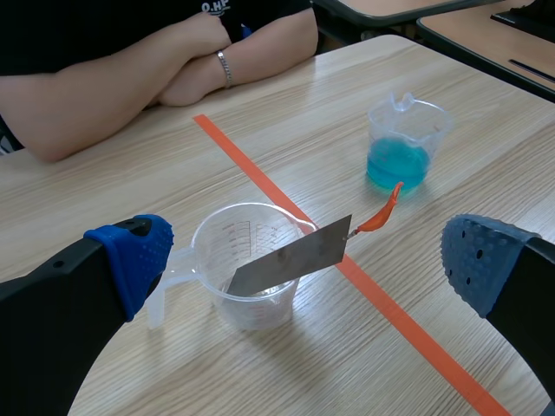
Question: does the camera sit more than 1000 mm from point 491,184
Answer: no

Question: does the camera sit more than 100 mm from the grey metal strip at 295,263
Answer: yes

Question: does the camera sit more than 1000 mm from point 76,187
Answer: no

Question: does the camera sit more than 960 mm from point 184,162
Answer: no

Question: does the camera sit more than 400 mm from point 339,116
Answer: yes

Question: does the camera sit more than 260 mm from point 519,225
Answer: yes

